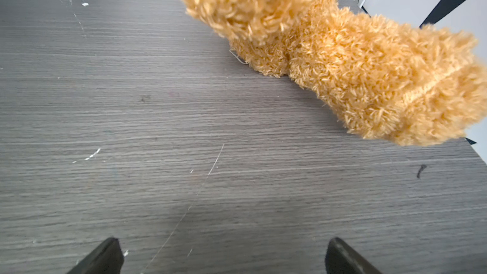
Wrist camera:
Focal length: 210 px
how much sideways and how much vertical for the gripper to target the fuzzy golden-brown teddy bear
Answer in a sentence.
To point right at the fuzzy golden-brown teddy bear, I need to shift 9.9 cm right and 5.5 cm up.
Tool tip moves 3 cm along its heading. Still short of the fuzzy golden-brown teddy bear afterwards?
Yes.
